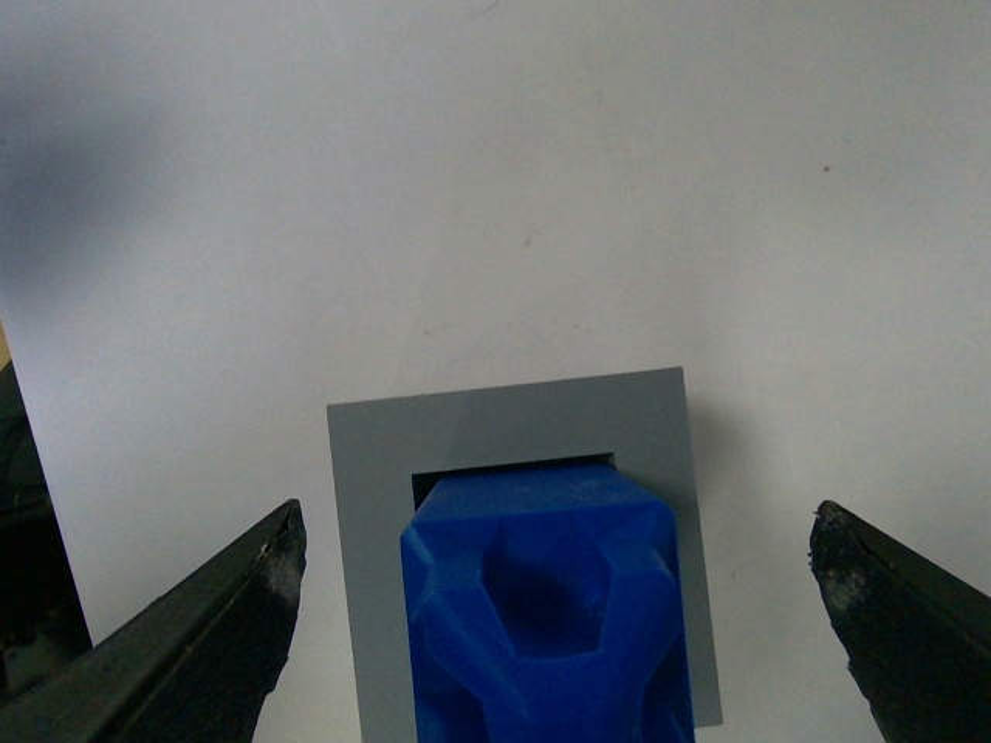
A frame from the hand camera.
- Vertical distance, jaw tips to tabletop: 13 centimetres
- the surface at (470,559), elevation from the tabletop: 14 centimetres
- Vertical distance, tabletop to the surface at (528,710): 16 centimetres
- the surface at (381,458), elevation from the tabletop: 8 centimetres
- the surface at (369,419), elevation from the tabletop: 8 centimetres
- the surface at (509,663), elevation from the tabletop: 16 centimetres
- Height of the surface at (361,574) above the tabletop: 8 centimetres
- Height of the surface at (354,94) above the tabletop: 0 centimetres
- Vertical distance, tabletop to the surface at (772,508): 0 centimetres
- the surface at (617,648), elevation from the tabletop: 16 centimetres
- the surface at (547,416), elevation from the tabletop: 8 centimetres
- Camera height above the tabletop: 24 centimetres
